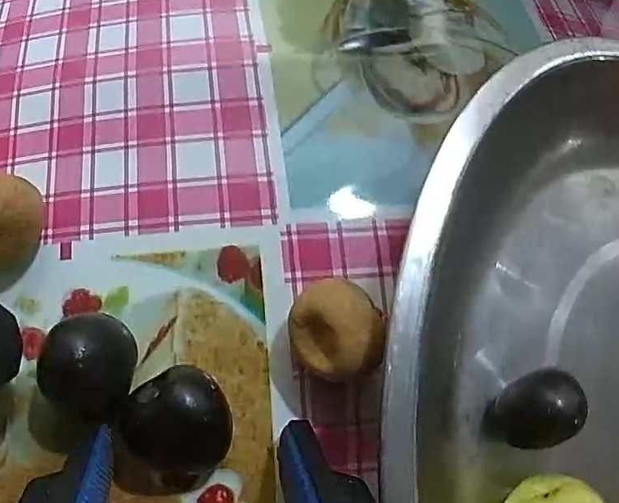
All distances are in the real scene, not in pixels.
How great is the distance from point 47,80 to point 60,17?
0.031 metres

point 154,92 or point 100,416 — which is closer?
point 100,416

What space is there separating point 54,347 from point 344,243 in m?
0.082

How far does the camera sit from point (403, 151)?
0.499ft

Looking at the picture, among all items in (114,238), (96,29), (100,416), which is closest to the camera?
(100,416)

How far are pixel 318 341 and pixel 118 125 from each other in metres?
0.089

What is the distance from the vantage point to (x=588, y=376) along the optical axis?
0.461ft

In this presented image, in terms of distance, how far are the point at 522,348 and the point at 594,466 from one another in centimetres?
4.9

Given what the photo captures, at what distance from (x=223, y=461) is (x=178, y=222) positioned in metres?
0.067

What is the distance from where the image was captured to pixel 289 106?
15.2cm

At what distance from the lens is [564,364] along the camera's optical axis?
140 mm

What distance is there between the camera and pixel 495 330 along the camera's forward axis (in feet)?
0.454

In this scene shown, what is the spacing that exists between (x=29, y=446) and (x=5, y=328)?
4.2 centimetres

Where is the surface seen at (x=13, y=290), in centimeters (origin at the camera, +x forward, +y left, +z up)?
(12.5, 8.4, -1.0)

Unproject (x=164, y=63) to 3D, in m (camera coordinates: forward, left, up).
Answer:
(0.151, 0.044, 0.062)

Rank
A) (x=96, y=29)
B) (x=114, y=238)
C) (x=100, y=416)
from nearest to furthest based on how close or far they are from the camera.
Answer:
(x=100, y=416) → (x=114, y=238) → (x=96, y=29)

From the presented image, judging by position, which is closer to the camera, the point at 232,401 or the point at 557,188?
the point at 232,401

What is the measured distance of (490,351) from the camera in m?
0.137

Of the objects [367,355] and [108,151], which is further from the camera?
[108,151]

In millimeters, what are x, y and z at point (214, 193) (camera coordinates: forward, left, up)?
(140, 27, 17)

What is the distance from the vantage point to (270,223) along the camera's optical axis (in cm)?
14.0

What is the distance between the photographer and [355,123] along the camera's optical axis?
0.153 meters

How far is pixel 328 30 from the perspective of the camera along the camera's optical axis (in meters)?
0.162
